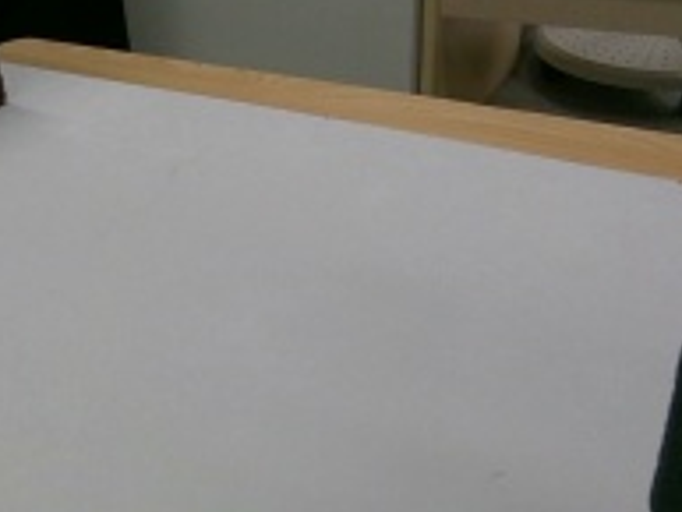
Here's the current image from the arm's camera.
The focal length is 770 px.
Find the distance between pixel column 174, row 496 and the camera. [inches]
Around 9.8 in.
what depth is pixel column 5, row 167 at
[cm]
Around 45.5 cm.
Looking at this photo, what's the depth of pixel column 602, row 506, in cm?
Around 25.0 cm.
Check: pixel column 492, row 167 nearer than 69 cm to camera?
Yep.
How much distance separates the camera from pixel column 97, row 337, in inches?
Around 12.5 in.
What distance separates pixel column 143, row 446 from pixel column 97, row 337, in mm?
Around 71 mm.
